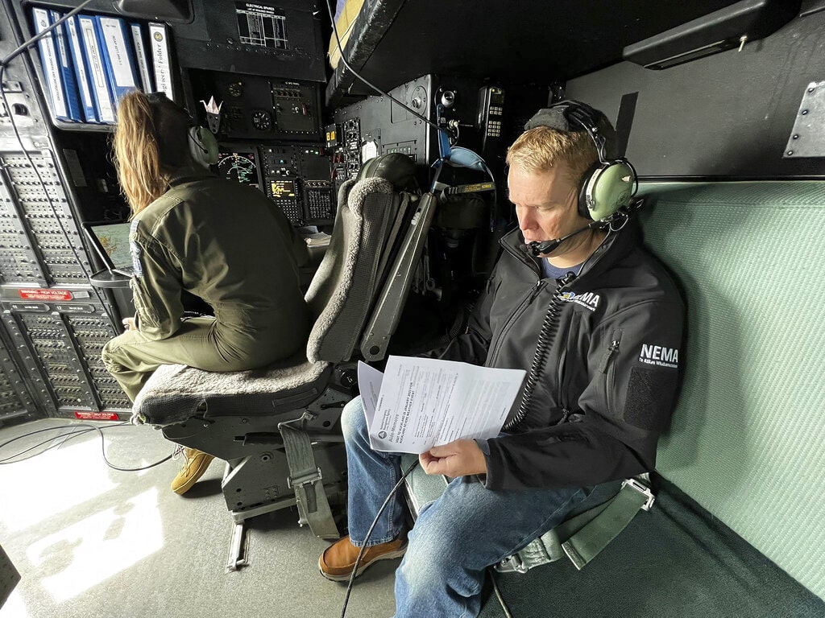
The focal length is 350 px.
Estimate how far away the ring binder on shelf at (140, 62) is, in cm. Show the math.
Edges: (135, 23), (149, 92)
Real size ~ 33.7 cm
Size in the image = sqrt((149 - 135)**2 + (92 - 23)**2) = 70 px
Distance from the camera = focal length * real size / size in the image = 350 * 33.7 / 70 = 168.5 cm
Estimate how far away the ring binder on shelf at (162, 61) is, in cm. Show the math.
Edges: (158, 23), (166, 96)
Real size ~ 36.2 cm
Size in the image = sqrt((166 - 158)**2 + (96 - 23)**2) = 73 px
Distance from the camera = focal length * real size / size in the image = 350 * 36.2 / 73 = 173.6 cm
